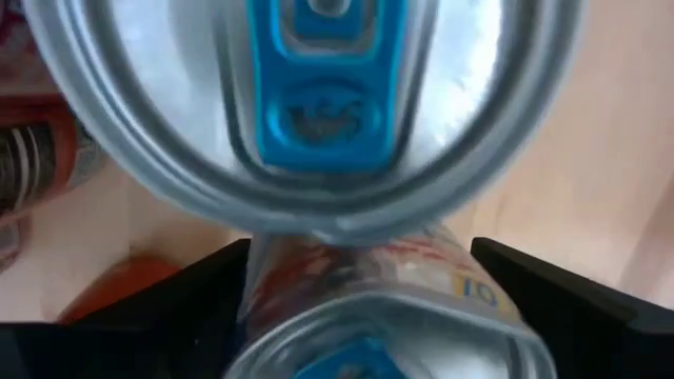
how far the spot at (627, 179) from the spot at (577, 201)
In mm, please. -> 30 mm
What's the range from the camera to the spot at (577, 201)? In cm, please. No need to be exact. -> 20 cm from the camera.
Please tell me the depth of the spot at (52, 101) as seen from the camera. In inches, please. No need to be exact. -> The camera is 5 in from the spot at (52, 101).
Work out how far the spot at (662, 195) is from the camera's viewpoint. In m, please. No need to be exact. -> It's 0.20 m away.
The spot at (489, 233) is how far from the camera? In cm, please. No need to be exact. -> Looks like 20 cm.
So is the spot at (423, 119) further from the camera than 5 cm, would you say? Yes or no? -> No
